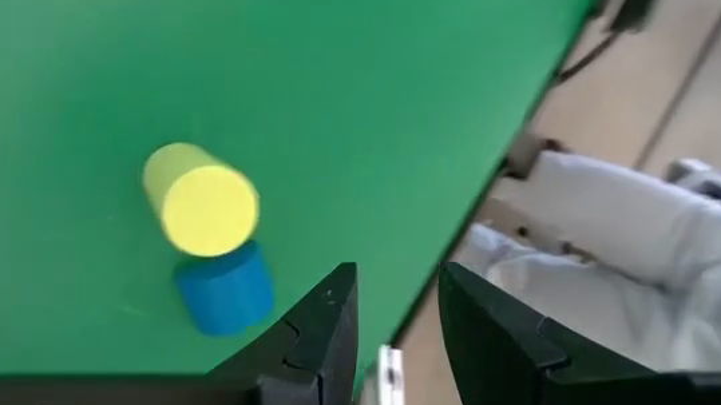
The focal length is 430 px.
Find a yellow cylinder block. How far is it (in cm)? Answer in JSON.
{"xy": [203, 202], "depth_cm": 12.7}
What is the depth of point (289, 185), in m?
0.205
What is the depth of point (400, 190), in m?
0.241
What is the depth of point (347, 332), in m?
0.076
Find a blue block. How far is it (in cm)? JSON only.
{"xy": [226, 288], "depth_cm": 17.8}
